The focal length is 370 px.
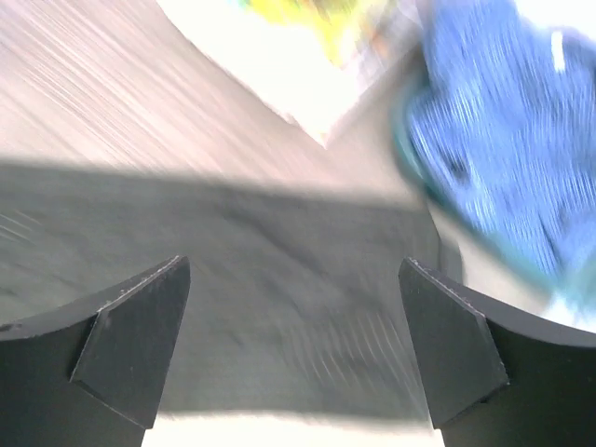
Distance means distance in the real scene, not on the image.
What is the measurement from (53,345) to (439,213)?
1.552 feet

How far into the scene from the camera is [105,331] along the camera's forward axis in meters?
0.09

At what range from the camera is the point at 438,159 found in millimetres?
436

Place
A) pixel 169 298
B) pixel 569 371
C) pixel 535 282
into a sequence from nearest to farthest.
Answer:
pixel 569 371
pixel 169 298
pixel 535 282

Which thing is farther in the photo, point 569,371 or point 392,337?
point 392,337

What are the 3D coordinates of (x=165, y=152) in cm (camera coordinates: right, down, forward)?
(-16.5, -8.7, 44.8)

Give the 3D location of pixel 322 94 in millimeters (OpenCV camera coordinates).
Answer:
(29, -161, 456)

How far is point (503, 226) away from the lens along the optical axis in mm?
459

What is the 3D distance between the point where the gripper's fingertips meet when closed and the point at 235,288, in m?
0.28

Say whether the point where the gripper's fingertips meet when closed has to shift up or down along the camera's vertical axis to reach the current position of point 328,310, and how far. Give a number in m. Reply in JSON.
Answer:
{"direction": "down", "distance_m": 0.083}

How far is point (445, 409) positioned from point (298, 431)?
0.34 metres

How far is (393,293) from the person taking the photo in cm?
44.5

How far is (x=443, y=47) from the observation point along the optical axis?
1.355ft

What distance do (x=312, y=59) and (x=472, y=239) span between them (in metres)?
0.32

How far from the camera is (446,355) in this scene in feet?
0.34

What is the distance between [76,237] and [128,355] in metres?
0.37

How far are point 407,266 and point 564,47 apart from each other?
1.444 ft

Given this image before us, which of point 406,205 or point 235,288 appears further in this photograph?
point 406,205

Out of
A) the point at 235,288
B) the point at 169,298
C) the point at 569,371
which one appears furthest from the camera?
the point at 235,288

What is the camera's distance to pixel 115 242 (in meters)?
0.41

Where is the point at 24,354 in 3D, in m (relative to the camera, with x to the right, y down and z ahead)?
(-0.047, 0.022, 0.062)

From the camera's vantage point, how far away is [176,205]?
1.387ft

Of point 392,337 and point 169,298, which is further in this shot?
point 392,337

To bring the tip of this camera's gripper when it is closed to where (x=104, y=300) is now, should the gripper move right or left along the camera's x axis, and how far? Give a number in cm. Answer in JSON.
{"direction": "left", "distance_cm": 4.9}

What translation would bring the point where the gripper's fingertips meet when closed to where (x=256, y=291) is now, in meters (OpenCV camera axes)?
(-0.046, 0.059, 0.265)

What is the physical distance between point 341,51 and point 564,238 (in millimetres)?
379

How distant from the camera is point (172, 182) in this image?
0.43 meters
